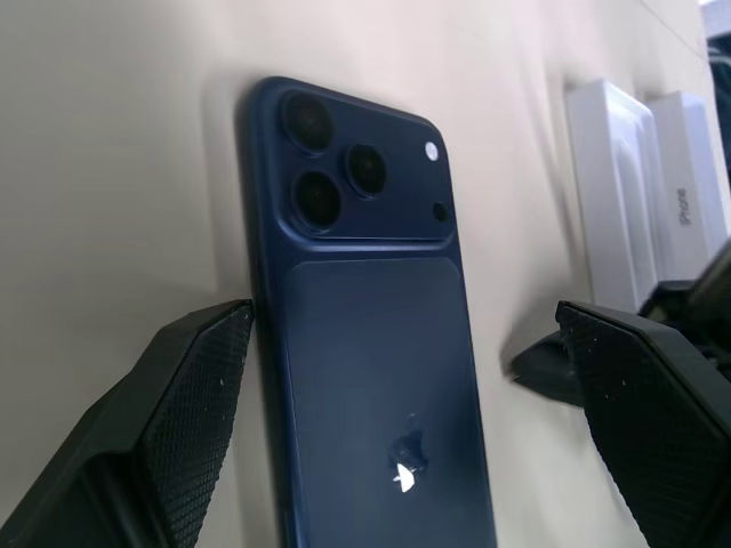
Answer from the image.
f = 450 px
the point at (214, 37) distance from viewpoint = 10.6 centimetres
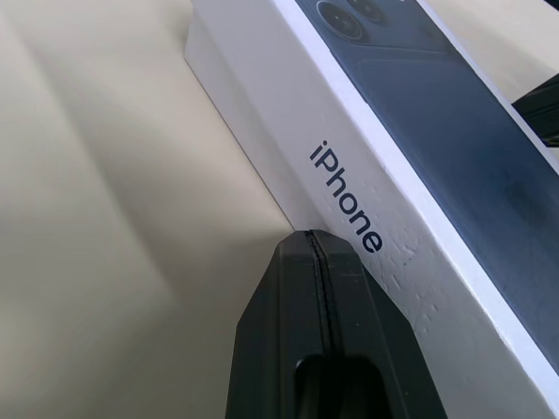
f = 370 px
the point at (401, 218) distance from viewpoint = 7.6 centimetres
